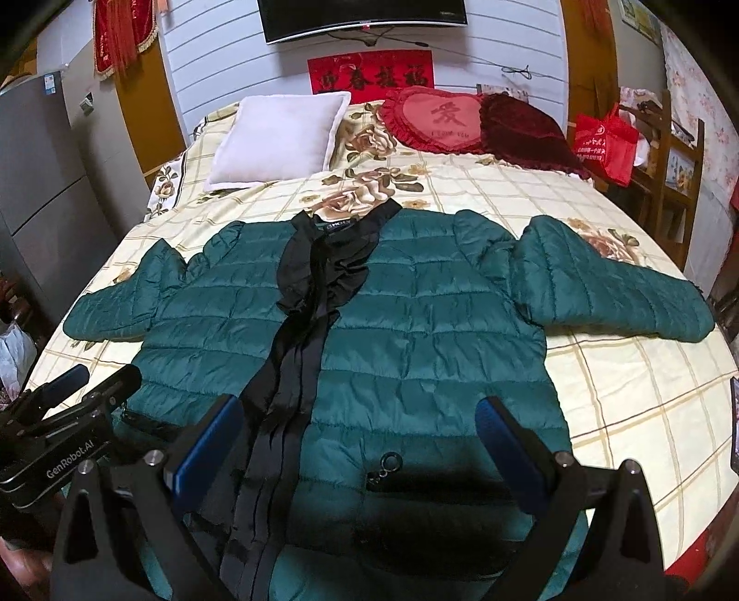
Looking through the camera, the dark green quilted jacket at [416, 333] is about 25 cm away.
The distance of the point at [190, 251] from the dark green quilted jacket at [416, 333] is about 48 cm.
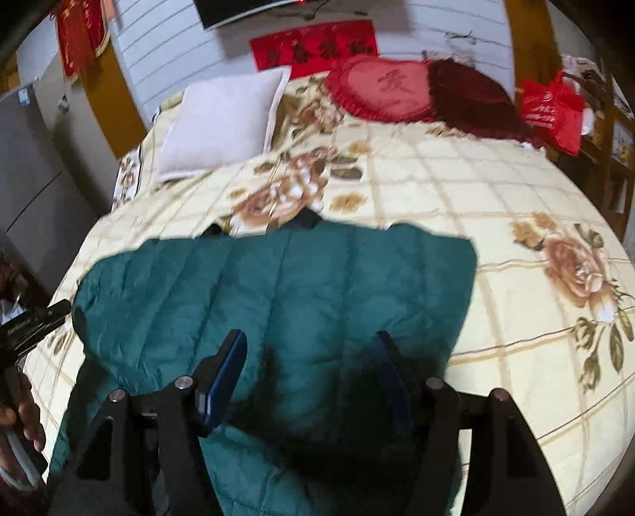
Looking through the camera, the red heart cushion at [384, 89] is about 64 cm away.
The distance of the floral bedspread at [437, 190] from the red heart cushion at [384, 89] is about 60 cm.
